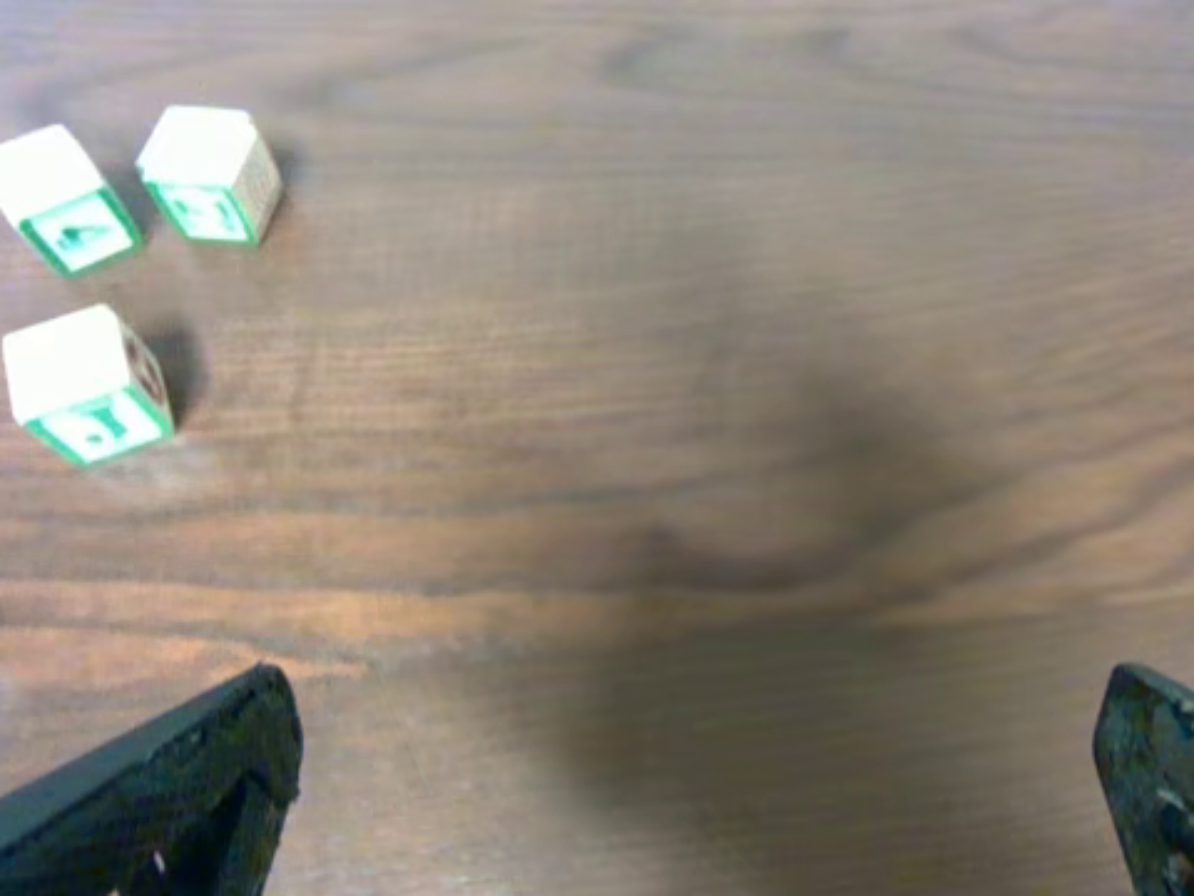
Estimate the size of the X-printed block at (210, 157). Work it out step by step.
Physical span ≈ 4.8 cm
Opposite edges: (205, 240), (214, 109)
Span in pixels = √((214 - 205)² + (240 - 109)²) = 131 px
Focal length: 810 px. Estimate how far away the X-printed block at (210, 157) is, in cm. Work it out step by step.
Distance = focal length × physical span / span in pixels = 810 × 4.8 / 131 = 29.7 cm
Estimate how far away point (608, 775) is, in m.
0.211
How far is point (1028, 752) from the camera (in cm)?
21.7
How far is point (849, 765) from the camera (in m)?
0.214
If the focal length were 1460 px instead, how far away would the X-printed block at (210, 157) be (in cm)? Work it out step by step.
Distance = focal length × physical span / span in pixels = 1460 × 4.8 / 131 = 53.5 cm
